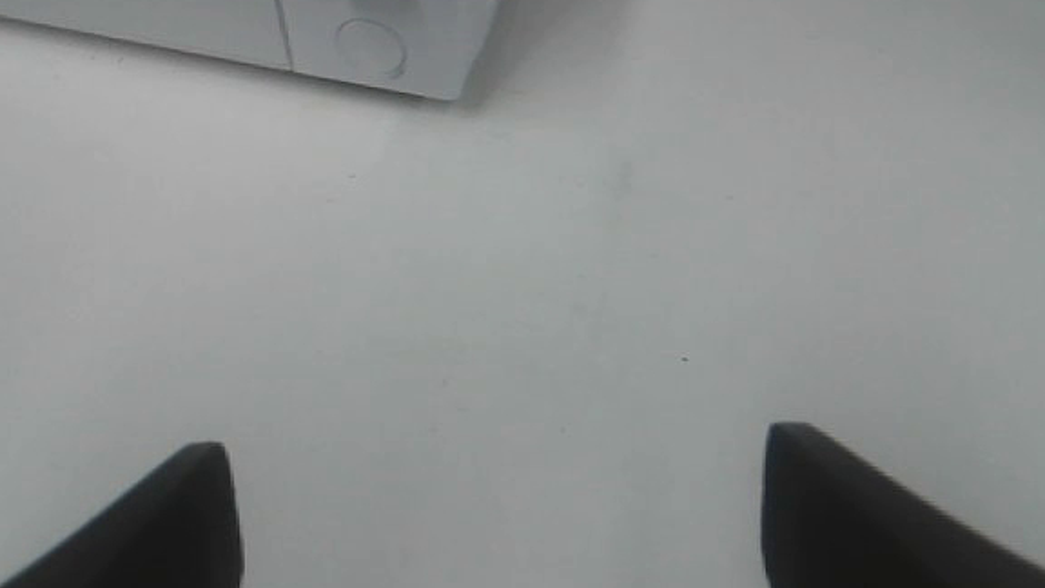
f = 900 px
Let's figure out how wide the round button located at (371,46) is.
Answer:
Around 3.5 centimetres.
